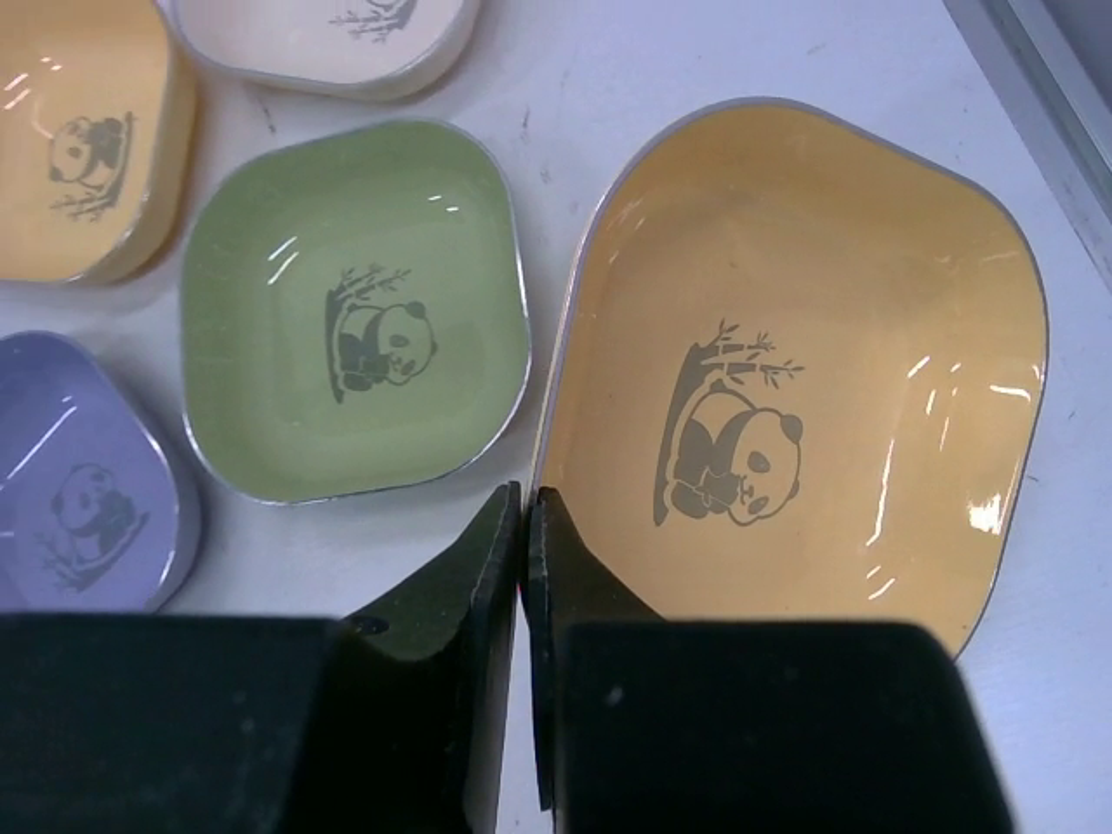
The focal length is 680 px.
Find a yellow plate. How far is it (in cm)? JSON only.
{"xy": [796, 383], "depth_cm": 19.3}
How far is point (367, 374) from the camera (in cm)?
28.8
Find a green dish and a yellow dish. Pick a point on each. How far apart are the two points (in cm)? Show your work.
Green dish: at (357, 322), depth ≈ 29.2 cm
Yellow dish: at (98, 96), depth ≈ 33.5 cm
Gap in the image plane ≈ 18.6 cm
Depth gap = 33.5 - 29.2 = 4.3 cm
Total distance = √(gap in the image plane² + depth gap²) = √(18.6² + 4.3²) = 19.1 cm
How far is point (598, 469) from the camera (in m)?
0.171
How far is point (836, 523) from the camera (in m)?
0.204
